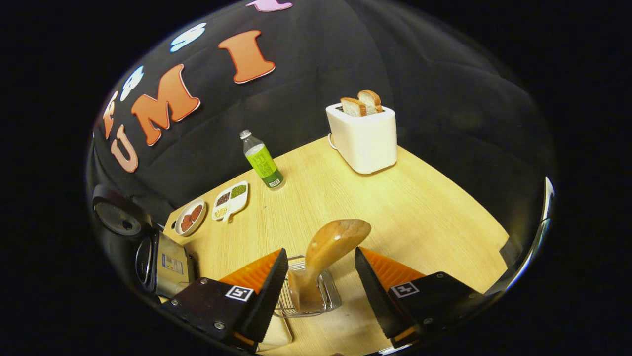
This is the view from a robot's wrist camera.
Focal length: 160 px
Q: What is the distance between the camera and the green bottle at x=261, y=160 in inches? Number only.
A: 15.2
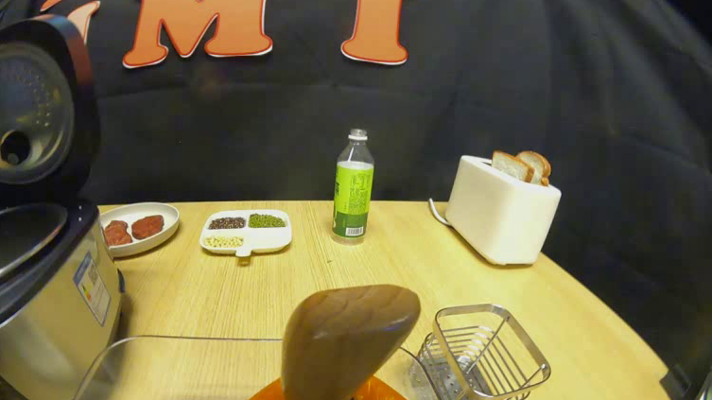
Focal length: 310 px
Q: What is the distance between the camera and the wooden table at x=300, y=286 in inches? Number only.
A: 15.2
